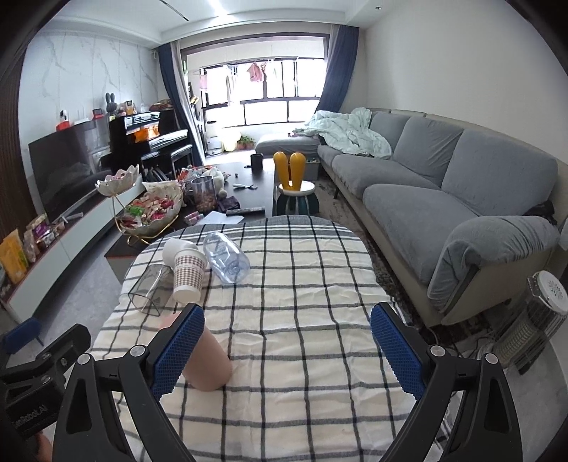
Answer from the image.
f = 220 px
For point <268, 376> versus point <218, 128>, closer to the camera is point <268, 376>.
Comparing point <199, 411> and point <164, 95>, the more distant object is point <164, 95>.
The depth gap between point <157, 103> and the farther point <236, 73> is 86 cm.
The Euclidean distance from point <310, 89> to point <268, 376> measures 497 cm.
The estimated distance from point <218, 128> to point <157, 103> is 184 cm.
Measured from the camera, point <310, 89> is 377 cm away.
